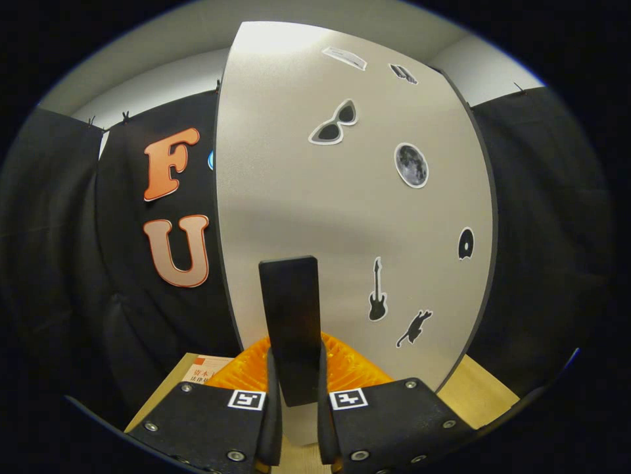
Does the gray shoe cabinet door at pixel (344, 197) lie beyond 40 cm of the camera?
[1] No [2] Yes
[1]
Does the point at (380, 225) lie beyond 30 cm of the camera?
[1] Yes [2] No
[2]
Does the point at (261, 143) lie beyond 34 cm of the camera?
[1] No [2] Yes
[1]
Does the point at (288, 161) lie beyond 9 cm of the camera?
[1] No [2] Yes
[2]
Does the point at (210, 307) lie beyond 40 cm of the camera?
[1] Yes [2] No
[1]
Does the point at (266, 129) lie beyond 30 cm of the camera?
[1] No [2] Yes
[1]
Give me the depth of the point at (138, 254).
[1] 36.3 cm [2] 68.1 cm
[2]
